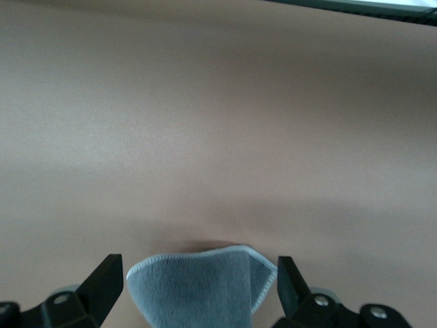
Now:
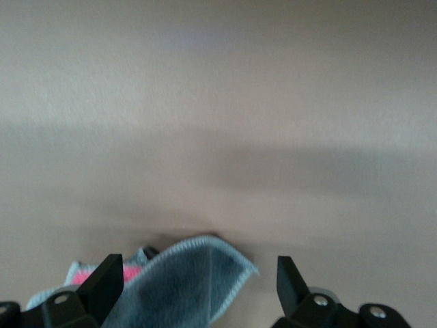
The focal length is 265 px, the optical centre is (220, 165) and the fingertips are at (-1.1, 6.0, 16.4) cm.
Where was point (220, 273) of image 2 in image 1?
[254, 275]
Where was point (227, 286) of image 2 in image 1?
[260, 285]
